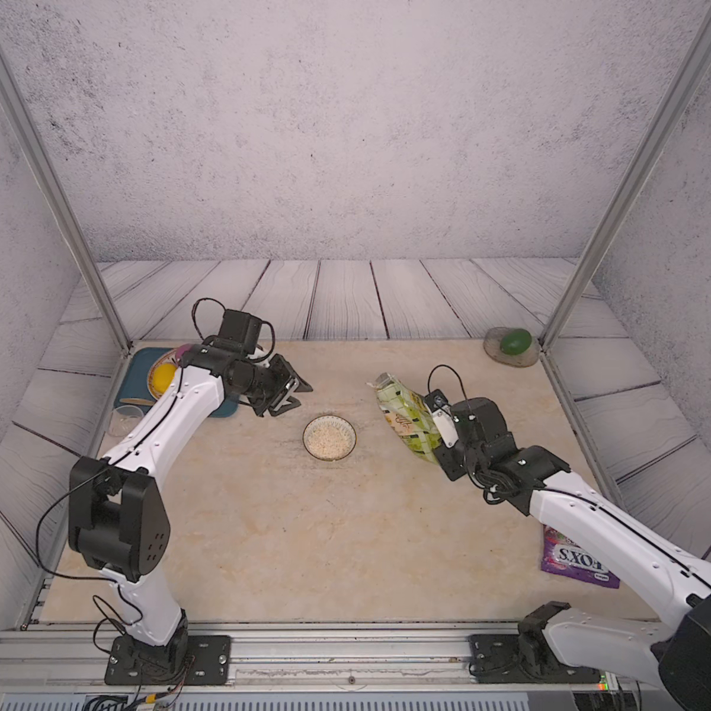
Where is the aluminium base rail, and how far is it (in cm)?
(273, 668), 74.0 cm
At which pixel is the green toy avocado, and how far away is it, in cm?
(514, 342), 117.1 cm
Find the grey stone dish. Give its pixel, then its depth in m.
(492, 340), 1.220 m
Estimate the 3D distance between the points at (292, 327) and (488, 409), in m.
0.709
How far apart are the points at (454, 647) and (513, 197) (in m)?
0.892
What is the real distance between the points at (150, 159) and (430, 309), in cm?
75.2
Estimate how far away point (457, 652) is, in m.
0.761
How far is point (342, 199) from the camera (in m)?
0.972
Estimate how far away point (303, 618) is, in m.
0.797
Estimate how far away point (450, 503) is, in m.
0.937
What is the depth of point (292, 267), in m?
1.092
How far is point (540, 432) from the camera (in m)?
1.053
